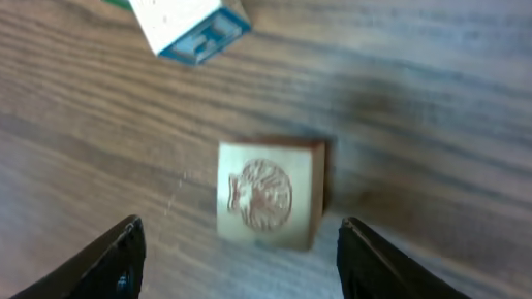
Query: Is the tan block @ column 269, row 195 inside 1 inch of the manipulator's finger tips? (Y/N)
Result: Y
